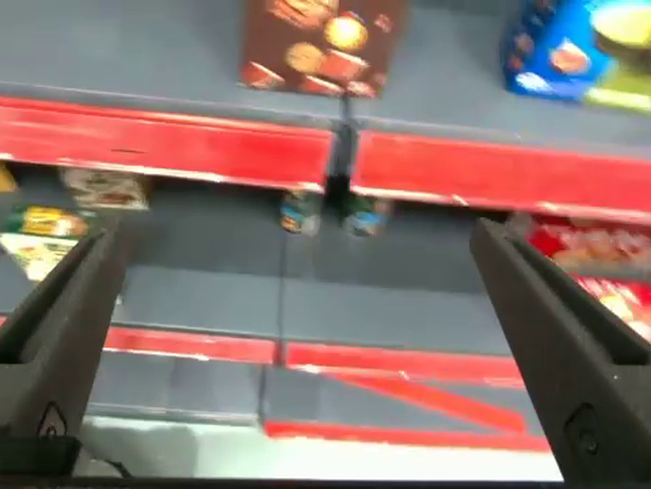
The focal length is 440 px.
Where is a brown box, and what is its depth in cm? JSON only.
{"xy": [318, 41], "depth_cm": 27.0}
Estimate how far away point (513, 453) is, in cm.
97.7
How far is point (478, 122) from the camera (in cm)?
29.2
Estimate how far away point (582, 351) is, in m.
0.078
